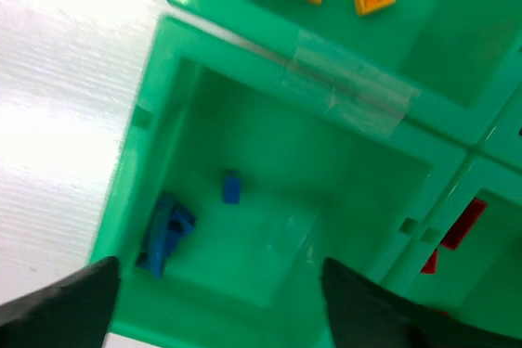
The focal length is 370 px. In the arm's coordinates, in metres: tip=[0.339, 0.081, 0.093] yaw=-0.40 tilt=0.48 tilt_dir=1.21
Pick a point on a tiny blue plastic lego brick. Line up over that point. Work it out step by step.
Tiny blue plastic lego brick: pixel (231, 185)
Going straight down, the gripper lands at: (227, 206)
Error right in the picture ≈ 0.002 m
Error up in the picture ≈ 0.013 m
Picture right, in the arm's axes = (cos(yaw), sin(yaw)) = (cos(-0.40), sin(-0.40)) = (0.921, -0.389)
Picture up, in the arm's axes = (-sin(yaw), cos(yaw)) = (0.389, 0.921)
Move = error right · picture right + error up · picture up = 0.002 · (0.921, -0.389) + 0.013 · (0.389, 0.921) = (0.007, 0.011) m
Target = tip + move = (0.339, 0.081) + (0.007, 0.011) = (0.346, 0.092) m
Distance to move = √(0.007² + 0.011²) = 0.013 m
Lined up before the move (within 0.02 m)? 0.013 < 0.02, so yes
